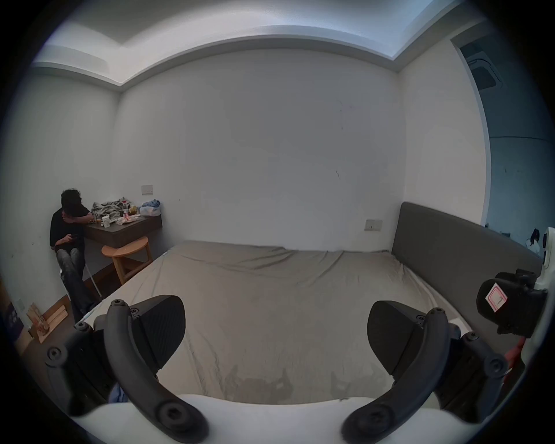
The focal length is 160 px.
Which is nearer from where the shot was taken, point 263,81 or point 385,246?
point 263,81

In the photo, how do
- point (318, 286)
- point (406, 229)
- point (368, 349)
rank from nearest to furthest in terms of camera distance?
point (368, 349) → point (318, 286) → point (406, 229)

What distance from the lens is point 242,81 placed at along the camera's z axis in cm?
102.5

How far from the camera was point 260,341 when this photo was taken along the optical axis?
515 mm

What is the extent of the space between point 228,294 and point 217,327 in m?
0.225

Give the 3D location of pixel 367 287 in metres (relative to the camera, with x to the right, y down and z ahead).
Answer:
(0.533, 0.389, 0.840)

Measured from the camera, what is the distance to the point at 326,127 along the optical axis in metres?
1.100

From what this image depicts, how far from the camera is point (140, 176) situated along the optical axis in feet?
4.140

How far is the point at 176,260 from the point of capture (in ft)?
3.391

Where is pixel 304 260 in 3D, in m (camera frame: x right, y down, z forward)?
(0.193, 0.277, 1.161)

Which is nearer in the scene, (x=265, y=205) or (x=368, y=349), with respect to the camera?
(x=368, y=349)

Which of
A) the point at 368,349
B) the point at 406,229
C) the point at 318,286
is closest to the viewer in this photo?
the point at 368,349

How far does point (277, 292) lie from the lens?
2.684 ft

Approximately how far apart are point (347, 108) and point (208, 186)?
1318 mm

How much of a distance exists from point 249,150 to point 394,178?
4.057 feet

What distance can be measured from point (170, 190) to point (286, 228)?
1120 mm

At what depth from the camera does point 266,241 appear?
4.456 feet

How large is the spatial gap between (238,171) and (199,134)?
49.6 cm

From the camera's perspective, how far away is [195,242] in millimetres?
1353

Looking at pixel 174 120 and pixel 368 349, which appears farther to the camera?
pixel 174 120

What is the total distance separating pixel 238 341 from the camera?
504mm

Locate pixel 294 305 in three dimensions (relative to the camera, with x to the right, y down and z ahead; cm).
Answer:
(7.9, 39.8, 71.9)

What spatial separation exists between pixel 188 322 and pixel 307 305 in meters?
0.555
